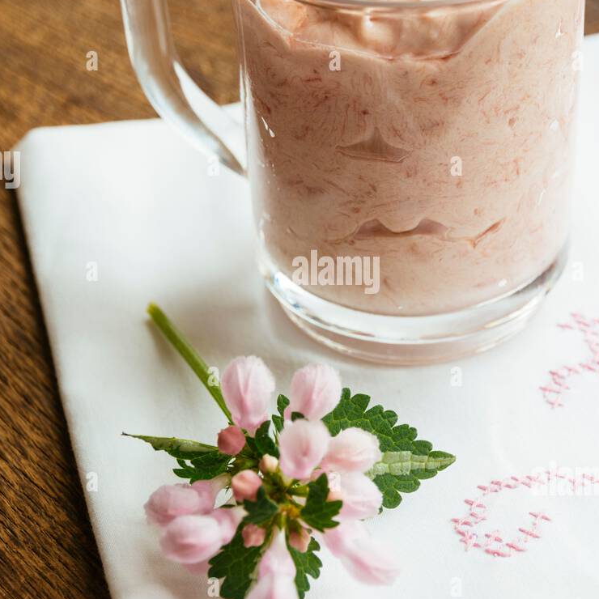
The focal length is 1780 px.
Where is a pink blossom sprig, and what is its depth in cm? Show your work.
Pixel: (284, 485)
Edge pixels: (160, 537), (412, 428)
Span in the image = √((412 − 160)² + (537 − 428)²) = 275 px
Actual span ≈ 5.4 cm
Depth = focal length × actual span ÷ span in the image = 1780 × 5.4 ÷ 275 = 35.0 cm
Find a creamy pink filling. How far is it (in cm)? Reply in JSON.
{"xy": [417, 116], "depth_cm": 36.6}
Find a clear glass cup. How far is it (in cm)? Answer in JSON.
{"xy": [385, 114], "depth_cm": 36.6}
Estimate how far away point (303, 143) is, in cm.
38.2
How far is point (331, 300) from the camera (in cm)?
40.7
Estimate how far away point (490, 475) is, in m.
0.378
